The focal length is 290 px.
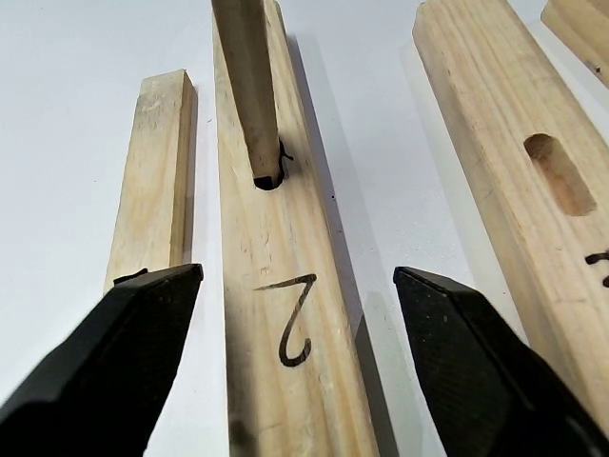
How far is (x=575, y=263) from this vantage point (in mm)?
85

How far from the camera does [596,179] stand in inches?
3.66

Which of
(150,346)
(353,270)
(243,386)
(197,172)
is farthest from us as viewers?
(197,172)

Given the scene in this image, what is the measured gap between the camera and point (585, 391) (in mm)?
74

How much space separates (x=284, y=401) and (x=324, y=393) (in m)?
0.012

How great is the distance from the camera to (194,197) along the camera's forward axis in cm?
13.5

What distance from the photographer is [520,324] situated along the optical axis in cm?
9.9

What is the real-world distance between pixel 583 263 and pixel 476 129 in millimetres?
57

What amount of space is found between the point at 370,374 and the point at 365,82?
140 millimetres

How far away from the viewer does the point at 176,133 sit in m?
0.136

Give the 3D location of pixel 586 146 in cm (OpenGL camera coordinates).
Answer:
(9.6, 3.5, -9.7)

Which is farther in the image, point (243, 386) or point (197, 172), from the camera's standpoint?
point (197, 172)

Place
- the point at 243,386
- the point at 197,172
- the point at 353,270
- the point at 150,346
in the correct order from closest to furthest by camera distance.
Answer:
the point at 150,346
the point at 243,386
the point at 353,270
the point at 197,172

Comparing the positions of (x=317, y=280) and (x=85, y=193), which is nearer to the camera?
(x=317, y=280)

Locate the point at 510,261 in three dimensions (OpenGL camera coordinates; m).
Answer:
(0.070, -0.004, -0.099)

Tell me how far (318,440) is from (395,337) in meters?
0.041

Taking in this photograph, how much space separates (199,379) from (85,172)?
125 mm

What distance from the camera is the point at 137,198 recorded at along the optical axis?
124 millimetres

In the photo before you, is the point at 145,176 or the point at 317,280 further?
the point at 145,176

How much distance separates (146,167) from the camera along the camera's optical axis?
0.131 meters

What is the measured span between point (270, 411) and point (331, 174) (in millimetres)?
96

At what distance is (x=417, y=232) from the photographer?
0.378 feet

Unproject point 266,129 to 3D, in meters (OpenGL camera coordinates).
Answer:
(-0.012, 0.037, -0.090)
